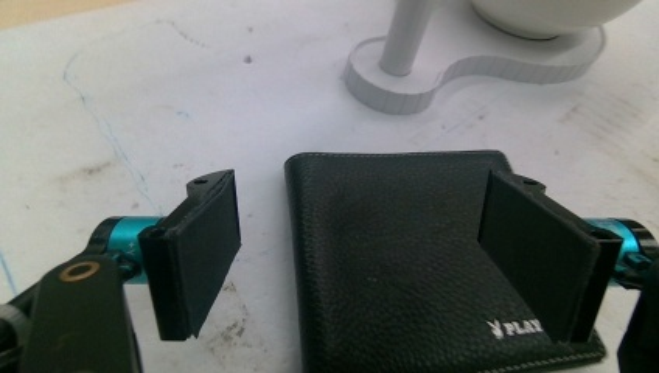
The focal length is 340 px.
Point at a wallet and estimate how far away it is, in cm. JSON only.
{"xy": [454, 271], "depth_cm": 13.6}
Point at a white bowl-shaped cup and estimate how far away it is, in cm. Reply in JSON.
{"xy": [532, 19], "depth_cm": 21.9}
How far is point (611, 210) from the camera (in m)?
0.18
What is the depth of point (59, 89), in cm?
17.8
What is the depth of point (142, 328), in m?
0.12
